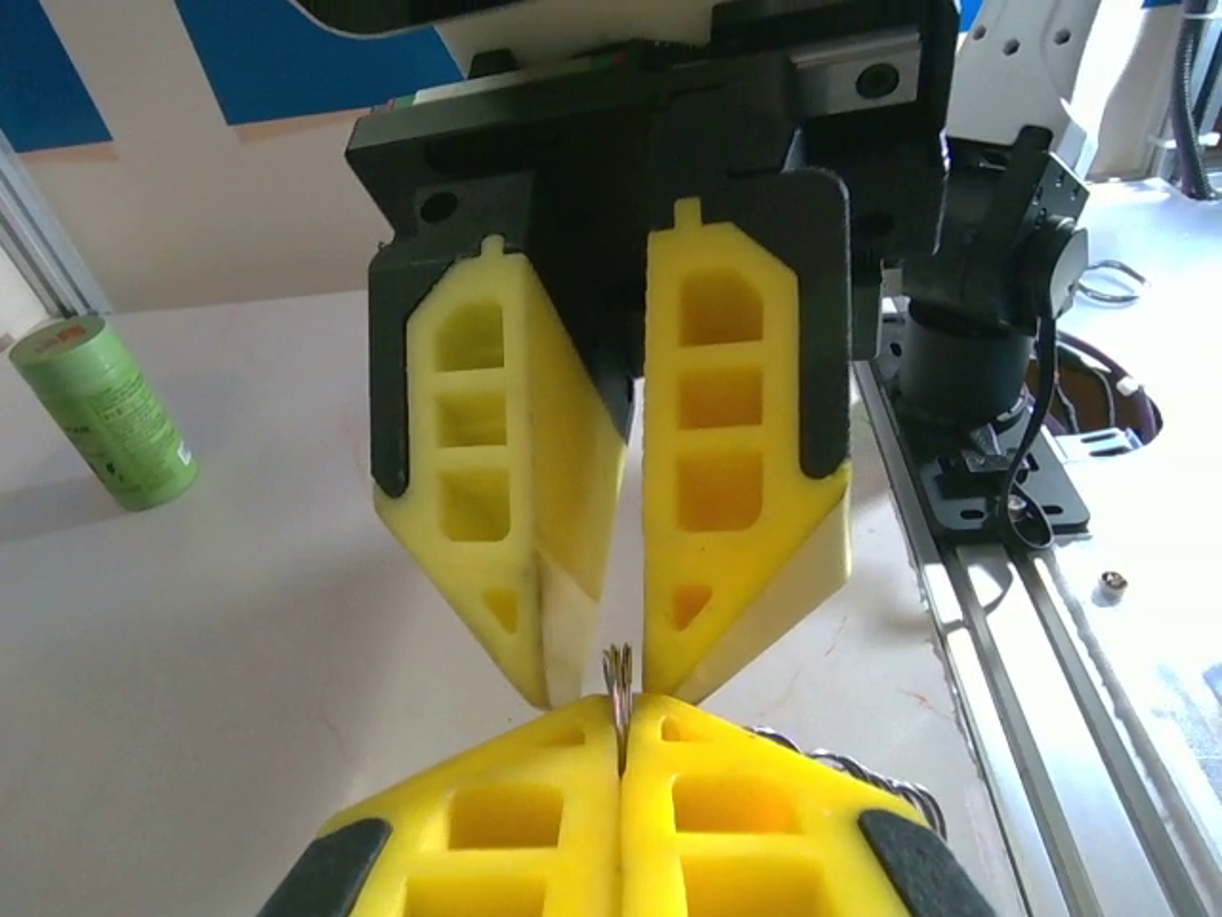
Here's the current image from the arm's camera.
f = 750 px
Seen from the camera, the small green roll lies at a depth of 0.410 meters.
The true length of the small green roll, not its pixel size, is 0.116 meters.
